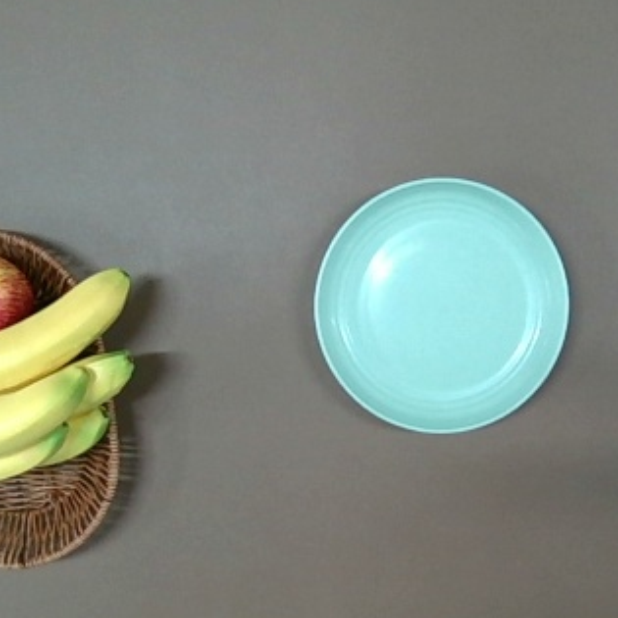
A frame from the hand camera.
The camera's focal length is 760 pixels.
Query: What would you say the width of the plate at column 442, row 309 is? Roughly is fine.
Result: about 20 centimeters
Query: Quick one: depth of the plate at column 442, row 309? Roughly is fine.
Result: about 61 centimeters
